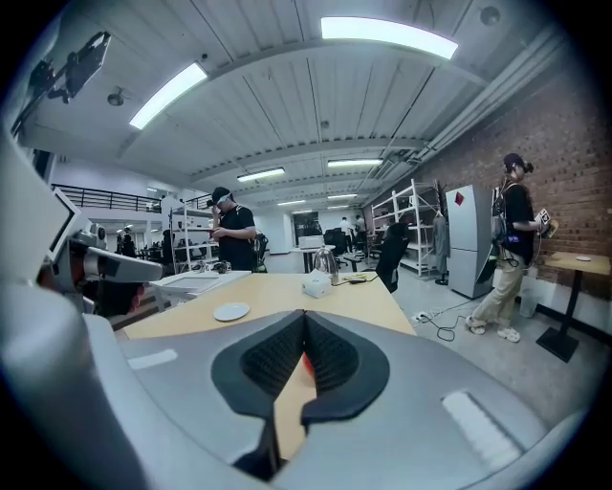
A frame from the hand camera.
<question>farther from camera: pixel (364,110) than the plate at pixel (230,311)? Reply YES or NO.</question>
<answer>YES</answer>
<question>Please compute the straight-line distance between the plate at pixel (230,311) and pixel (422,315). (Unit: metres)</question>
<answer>Close to 1.97 m.</answer>
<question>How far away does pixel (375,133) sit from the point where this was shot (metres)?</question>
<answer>Roughly 2.24 m from the viewpoint.</answer>
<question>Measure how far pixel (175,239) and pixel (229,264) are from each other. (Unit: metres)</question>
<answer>My estimate is 2.92 m.</answer>
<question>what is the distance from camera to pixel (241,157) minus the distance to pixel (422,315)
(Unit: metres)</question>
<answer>by 1.40 m</answer>
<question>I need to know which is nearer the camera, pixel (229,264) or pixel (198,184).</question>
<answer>That would be pixel (229,264).</answer>
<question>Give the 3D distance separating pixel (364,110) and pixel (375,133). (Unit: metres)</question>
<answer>They're about 0.71 m apart.</answer>
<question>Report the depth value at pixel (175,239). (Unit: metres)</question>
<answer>Roughly 2.79 m.</answer>
